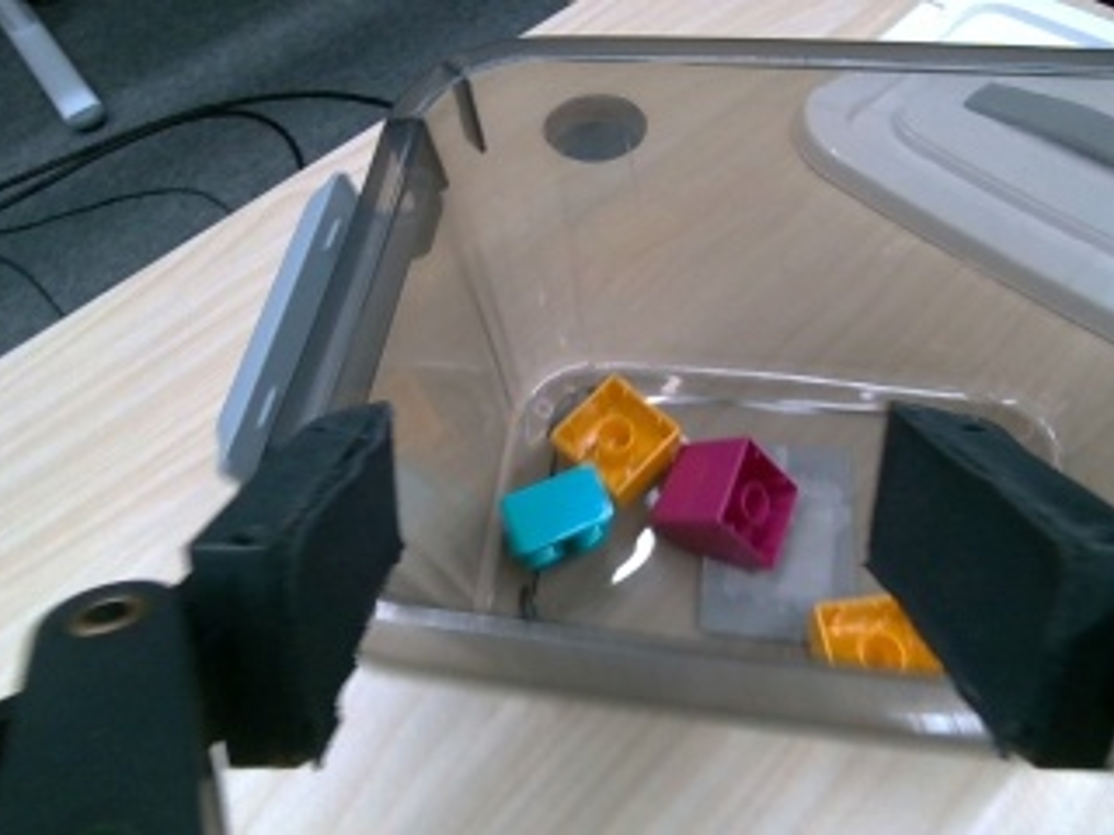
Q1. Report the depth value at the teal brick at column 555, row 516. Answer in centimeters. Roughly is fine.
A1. 24 cm

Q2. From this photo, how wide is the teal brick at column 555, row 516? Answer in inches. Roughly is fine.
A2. 1 in

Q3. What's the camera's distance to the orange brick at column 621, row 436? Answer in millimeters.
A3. 259 mm

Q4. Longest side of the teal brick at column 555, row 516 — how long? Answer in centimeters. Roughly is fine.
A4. 4 cm

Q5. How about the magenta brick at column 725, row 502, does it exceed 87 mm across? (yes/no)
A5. no

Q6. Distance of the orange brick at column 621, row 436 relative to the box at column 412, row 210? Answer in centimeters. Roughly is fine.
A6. 11 cm

